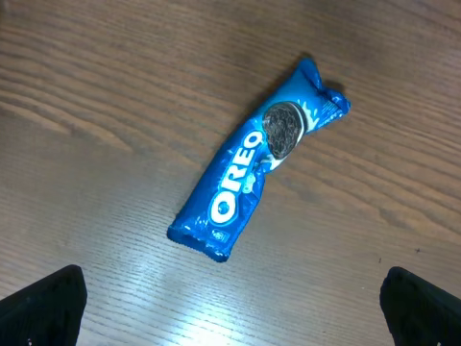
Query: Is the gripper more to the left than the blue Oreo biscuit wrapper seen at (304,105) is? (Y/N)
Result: Y
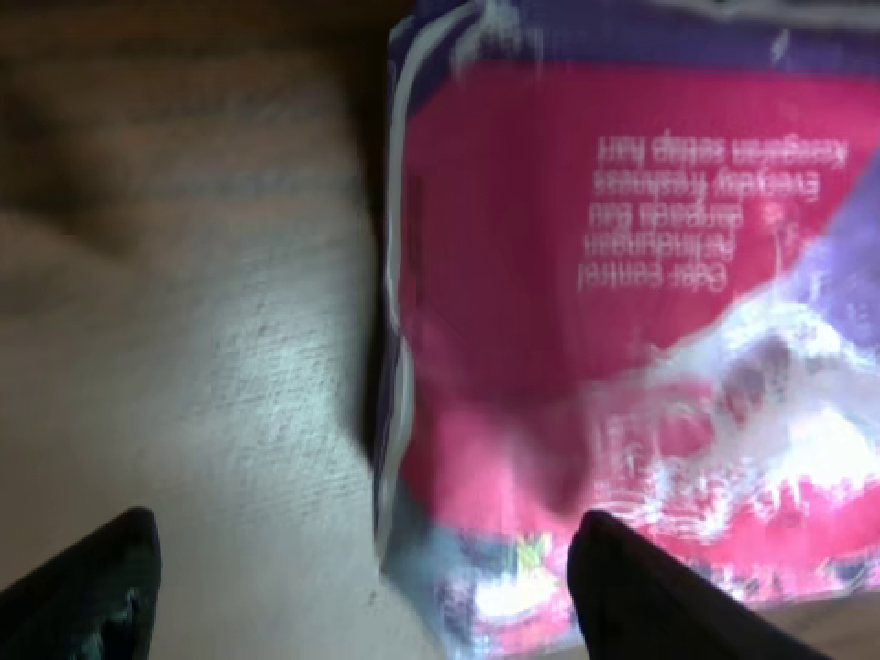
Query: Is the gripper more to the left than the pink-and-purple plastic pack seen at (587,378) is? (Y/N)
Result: Y
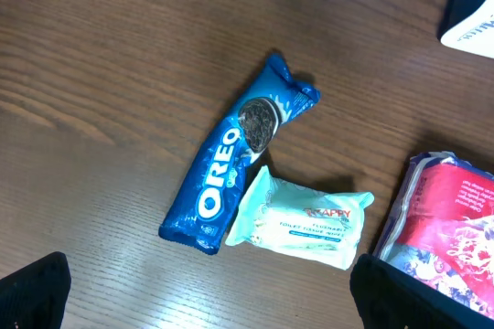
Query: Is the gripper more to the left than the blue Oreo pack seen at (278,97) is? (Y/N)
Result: Y
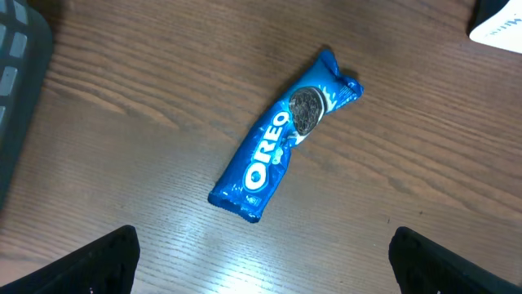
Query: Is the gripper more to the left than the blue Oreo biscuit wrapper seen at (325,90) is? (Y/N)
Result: Y
